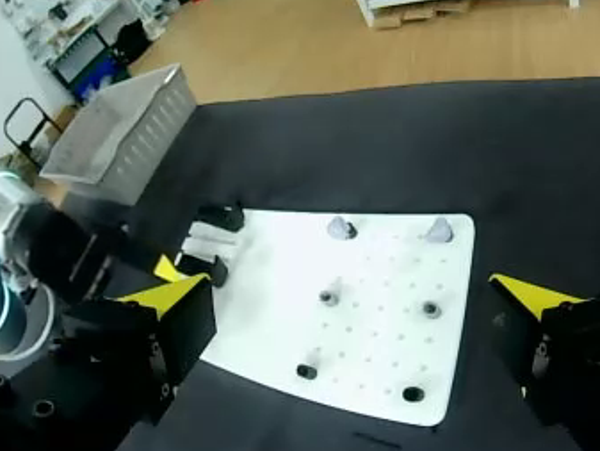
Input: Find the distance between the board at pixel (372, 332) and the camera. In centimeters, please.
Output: 26.4 cm from the camera.
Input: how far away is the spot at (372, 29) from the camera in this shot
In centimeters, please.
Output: It's roughly 185.0 cm from the lens.
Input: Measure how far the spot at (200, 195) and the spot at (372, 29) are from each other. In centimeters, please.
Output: Just about 180.4 cm.
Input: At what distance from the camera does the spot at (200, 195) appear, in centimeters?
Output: Roughly 46.7 cm from the viewpoint.
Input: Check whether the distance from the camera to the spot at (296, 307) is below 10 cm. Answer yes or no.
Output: no
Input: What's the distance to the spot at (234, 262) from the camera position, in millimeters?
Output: Looks like 366 mm.
